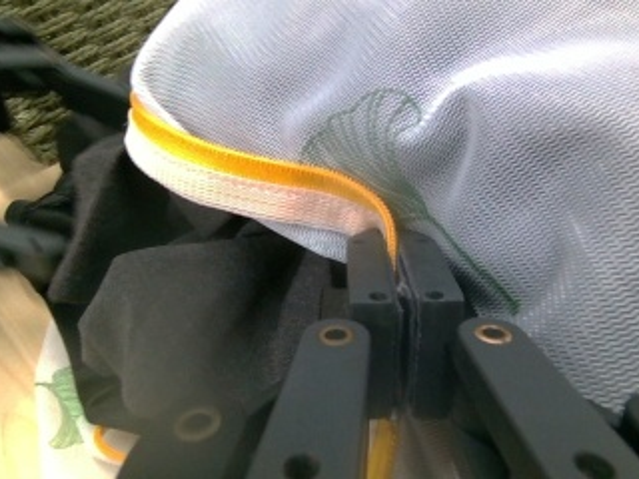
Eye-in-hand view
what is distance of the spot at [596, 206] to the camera 3.1 in.
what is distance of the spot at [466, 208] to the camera 3.8 in.
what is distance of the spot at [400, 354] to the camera 3.2 in.
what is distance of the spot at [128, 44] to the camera 12.1 in.
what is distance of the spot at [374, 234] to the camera 4.5 in.
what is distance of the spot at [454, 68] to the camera 3.8 in.
